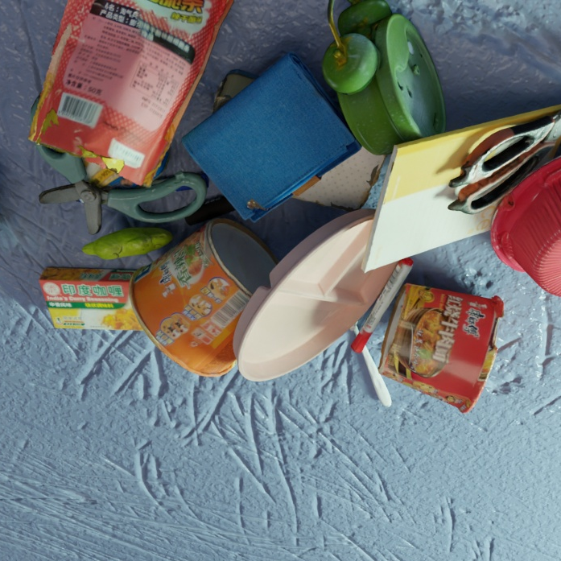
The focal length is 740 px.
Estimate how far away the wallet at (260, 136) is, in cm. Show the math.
Edges: (214, 185), (326, 94)
Physical span across the view ≈ 12.8 cm
Span in the image = √((326 − 214)² + (185 − 94)²) = 144 px
Distance = focal length × physical span ÷ span in the image = 740 × 12.8 ÷ 144 = 65.8 cm
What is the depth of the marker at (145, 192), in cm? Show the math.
Edges: (98, 188), (206, 190)
Physical span across the view ≈ 11.5 cm
Span in the image = √((206 − 98)² + (190 − 188)²) = 108 px
Distance = focal length × physical span ÷ span in the image = 740 × 11.5 ÷ 108 = 78.8 cm
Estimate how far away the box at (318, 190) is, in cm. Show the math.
Edges: (213, 99), (369, 195)
Physical span across the view ≈ 17.6 cm
Span in the image = √((369 − 213)² + (195 − 99)²) = 183 px
Distance = focal length × physical span ÷ span in the image = 740 × 17.6 ÷ 183 = 71.2 cm
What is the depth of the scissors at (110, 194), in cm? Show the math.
Edges: (42, 156), (206, 187)
Physical span across the view ≈ 15.8 cm
Span in the image = √((206 − 42)² + (187 − 156)²) = 167 px
Distance = focal length × physical span ÷ span in the image = 740 × 15.8 ÷ 167 = 70.0 cm
